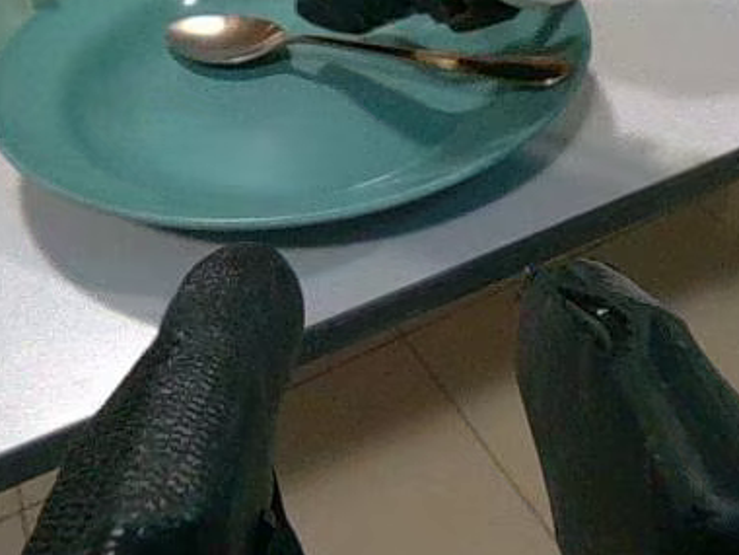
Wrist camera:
lens-to-spot at x=564, y=534 distance - 8.7 centimetres.
the spot at x=6, y=209 z distance from camera - 29.1 centimetres.
depth of the spot at x=259, y=300 - 8.6 centimetres.
sensor-to-spot at x=463, y=269 distance - 25.5 centimetres.
sensor-to-spot at x=18, y=209 distance - 29.0 centimetres.
